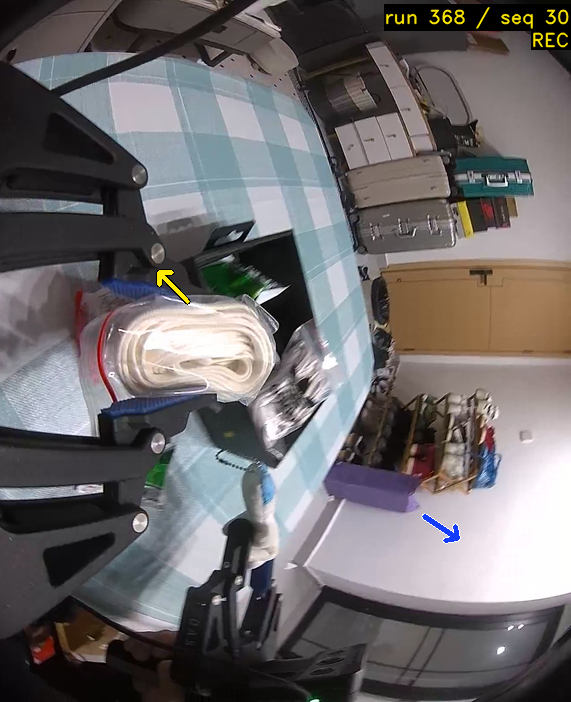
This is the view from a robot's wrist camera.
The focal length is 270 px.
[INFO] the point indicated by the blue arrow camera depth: 93.5 centimeters
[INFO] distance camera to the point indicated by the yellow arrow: 7.8 centimeters
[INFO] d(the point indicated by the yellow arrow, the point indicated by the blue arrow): 167.9 centimeters
